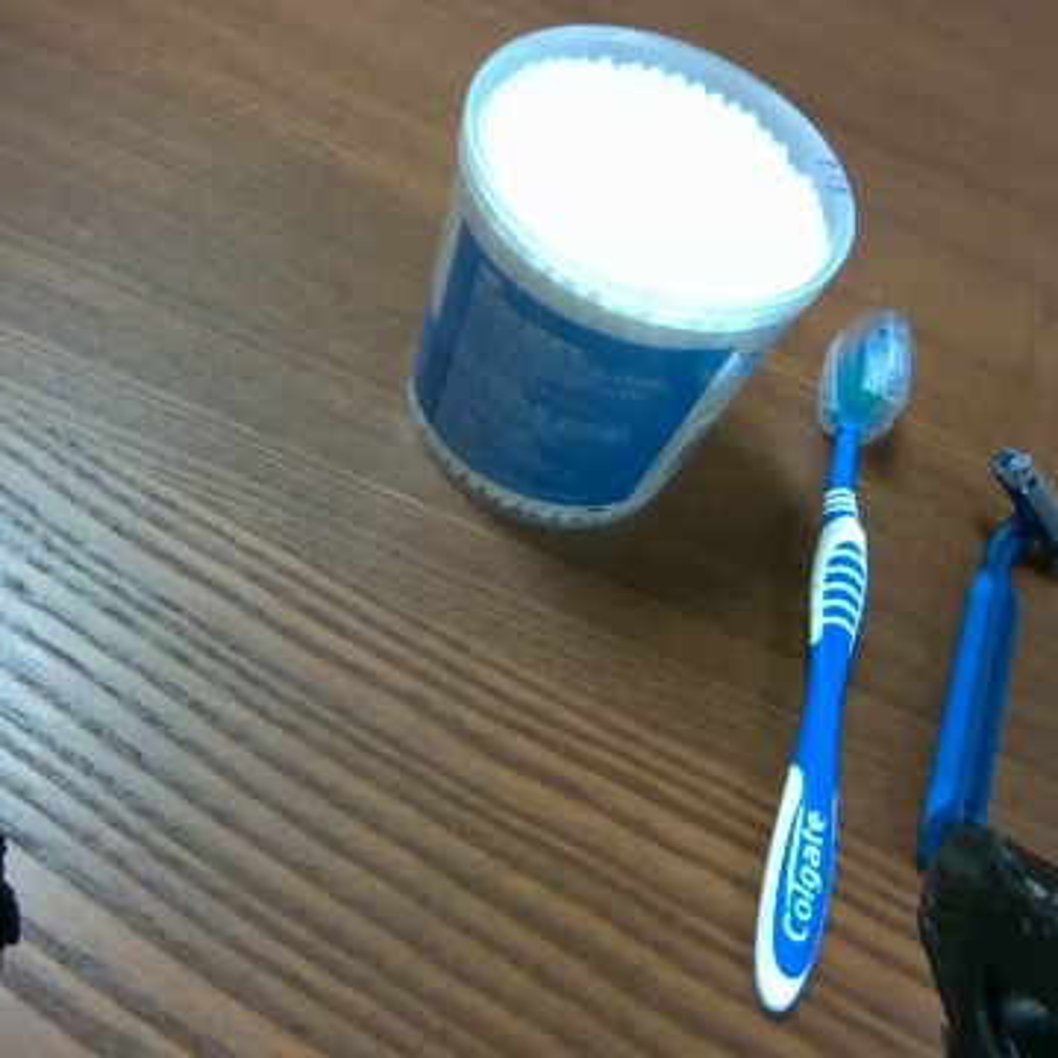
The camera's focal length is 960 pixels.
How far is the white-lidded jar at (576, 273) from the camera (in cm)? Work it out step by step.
True size: about 7.2 cm
Edges: (440, 247), (795, 317)
Size in pixels = sqrt((795 - 440)^2 + (317 - 247)^2) = 362 px
Distance from the camera = focal length * true size / size in pixels = 960 * 7.2 / 362 = 19.1 cm
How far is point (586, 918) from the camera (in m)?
0.192
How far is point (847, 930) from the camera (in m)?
0.202
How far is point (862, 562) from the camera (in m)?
0.238
